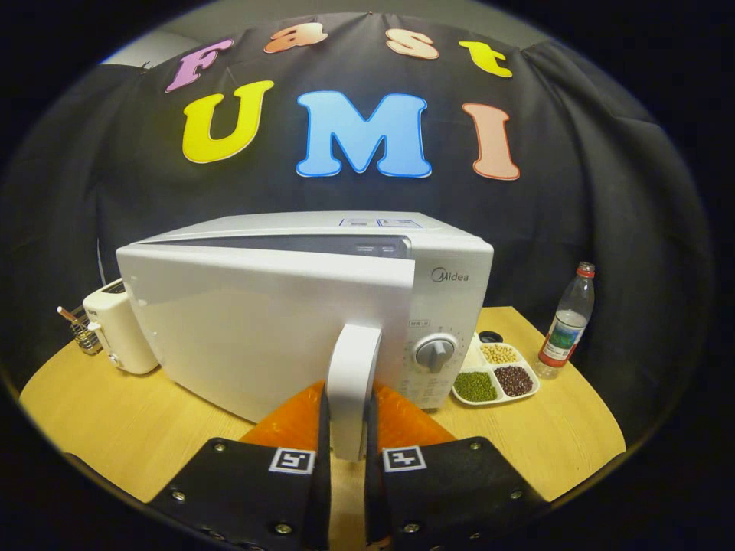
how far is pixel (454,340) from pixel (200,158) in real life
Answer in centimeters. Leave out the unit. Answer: 78.6
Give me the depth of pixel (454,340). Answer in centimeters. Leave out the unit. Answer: 19.8
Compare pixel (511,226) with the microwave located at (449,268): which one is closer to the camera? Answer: microwave located at (449,268)
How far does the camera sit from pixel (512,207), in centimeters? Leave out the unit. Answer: 58.7
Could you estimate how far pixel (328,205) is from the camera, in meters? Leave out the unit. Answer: 0.612
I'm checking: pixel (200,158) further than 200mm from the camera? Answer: Yes
